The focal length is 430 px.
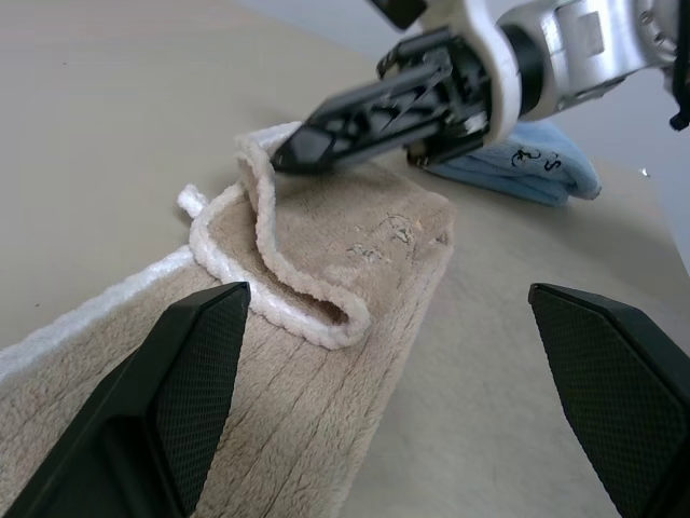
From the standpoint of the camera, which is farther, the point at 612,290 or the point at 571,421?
the point at 612,290

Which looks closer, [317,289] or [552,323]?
[552,323]

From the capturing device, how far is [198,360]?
0.237 feet

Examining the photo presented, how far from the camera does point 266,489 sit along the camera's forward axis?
120mm

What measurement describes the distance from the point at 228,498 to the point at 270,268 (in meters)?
0.09

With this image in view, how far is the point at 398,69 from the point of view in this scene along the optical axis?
20.3 centimetres

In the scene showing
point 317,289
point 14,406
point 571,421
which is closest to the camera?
point 571,421

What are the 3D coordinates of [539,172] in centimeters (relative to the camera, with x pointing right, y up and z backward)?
(15.1, 6.9, -33.0)

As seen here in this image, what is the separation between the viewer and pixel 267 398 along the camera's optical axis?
0.14 m

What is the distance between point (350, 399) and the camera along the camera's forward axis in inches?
5.97

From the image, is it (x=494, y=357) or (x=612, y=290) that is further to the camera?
(x=612, y=290)

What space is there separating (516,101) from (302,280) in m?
0.13

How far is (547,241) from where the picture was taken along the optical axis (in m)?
0.30

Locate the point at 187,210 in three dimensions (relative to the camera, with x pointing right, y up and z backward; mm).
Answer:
(-76, 24, -204)

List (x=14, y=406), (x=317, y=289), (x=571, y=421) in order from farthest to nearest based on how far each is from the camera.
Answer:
(x=317, y=289) → (x=14, y=406) → (x=571, y=421)

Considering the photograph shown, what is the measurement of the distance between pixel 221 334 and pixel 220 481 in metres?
0.06

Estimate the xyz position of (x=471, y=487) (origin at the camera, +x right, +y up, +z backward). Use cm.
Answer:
(4.5, -8.1, -15.0)

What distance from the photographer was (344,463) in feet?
0.43

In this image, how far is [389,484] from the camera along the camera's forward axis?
0.14m

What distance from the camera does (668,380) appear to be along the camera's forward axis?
2.38 inches

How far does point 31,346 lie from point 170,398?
10.9 cm

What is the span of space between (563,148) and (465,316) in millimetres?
199
